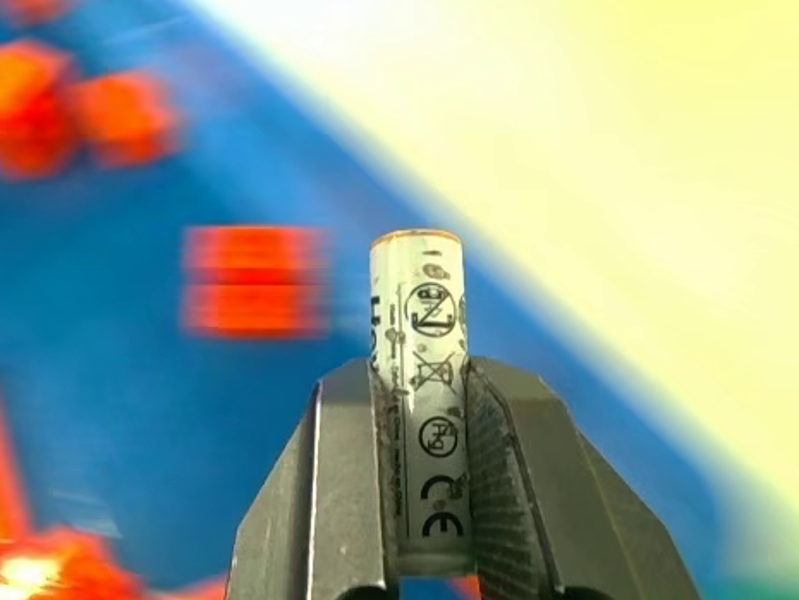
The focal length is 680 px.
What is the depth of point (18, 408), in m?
0.195
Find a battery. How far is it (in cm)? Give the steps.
Pixel: (418, 270)
Edge pixels: (415, 231), (426, 574)
Apparent size = sqrt((426 - 415)^2 + (574 - 231)^2) = 343 px
Physical size: about 4.8 cm
Distance from the camera = focal length * physical size / apparent size = 680 * 4.8 / 343 = 9.5 cm
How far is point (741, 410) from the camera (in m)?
0.193
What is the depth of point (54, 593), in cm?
16.6
